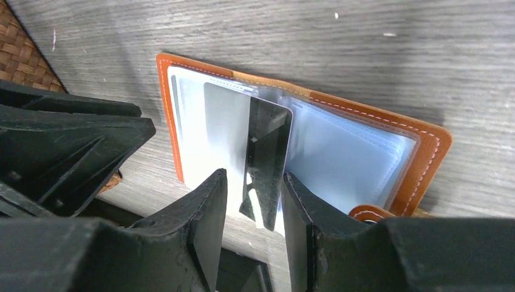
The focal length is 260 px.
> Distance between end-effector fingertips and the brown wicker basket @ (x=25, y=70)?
230 millimetres
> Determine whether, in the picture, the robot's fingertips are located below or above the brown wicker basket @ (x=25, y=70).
below
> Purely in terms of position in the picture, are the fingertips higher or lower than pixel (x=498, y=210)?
higher
